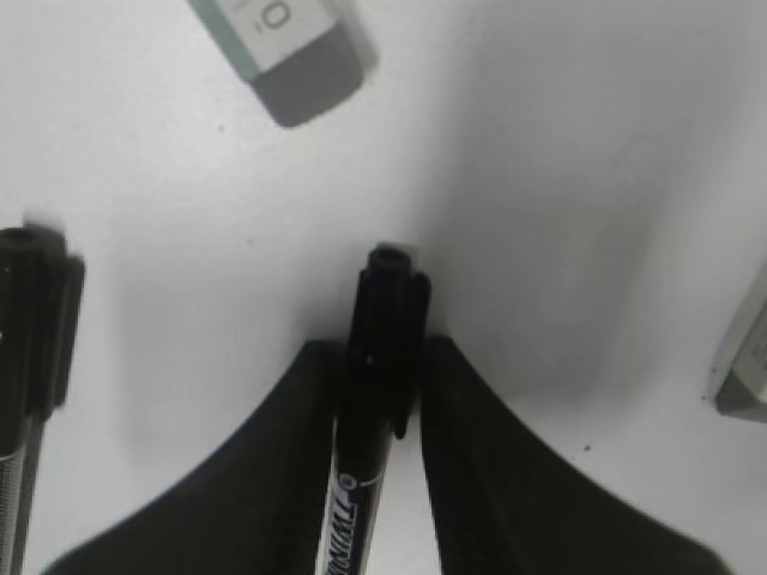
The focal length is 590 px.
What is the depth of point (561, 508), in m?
0.066
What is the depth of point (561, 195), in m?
0.098
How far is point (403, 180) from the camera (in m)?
0.097
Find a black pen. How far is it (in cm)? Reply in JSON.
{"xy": [392, 294], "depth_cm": 10.2}
